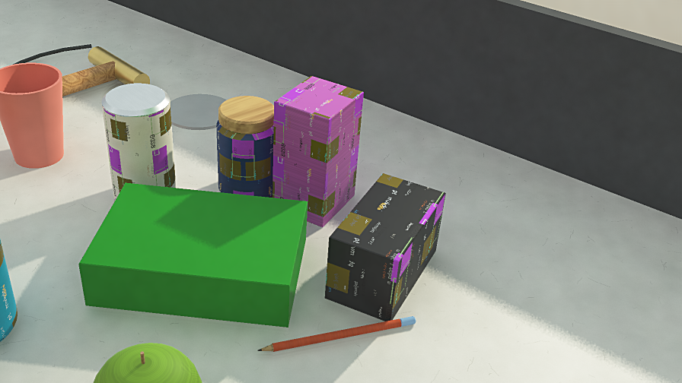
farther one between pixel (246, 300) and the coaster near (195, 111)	coaster near (195, 111)
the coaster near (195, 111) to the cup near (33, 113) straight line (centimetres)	22.1
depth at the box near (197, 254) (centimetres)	67.9
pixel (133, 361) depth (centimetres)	54.2
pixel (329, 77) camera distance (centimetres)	107.4
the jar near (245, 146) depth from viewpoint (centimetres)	78.5
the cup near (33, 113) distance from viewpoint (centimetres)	81.7
